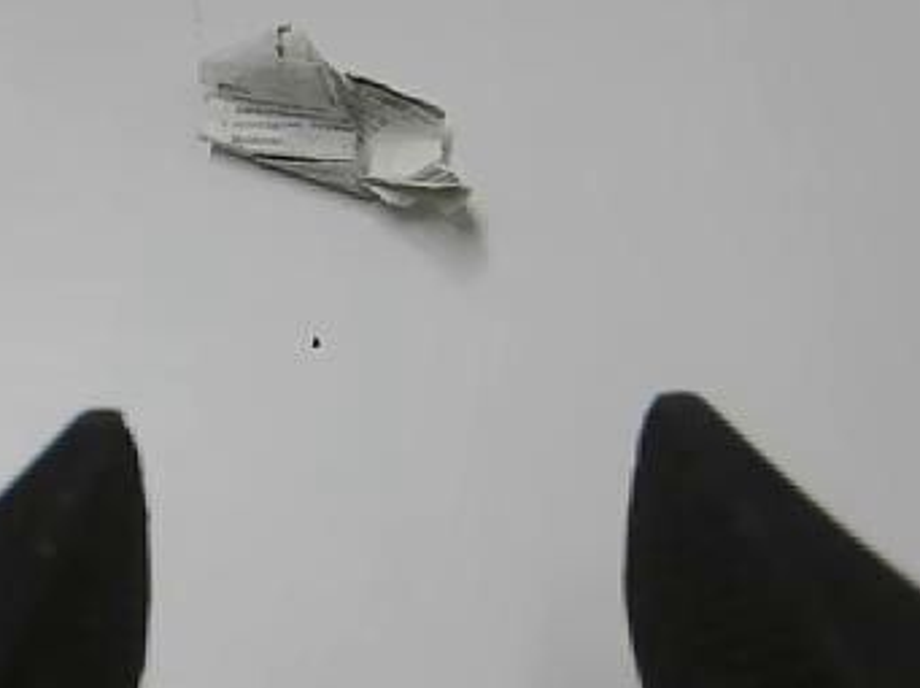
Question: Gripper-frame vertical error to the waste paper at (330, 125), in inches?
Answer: 2.3 inches down

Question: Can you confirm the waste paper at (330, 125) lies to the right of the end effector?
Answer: nope

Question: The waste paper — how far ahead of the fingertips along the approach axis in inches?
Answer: 10.4 inches

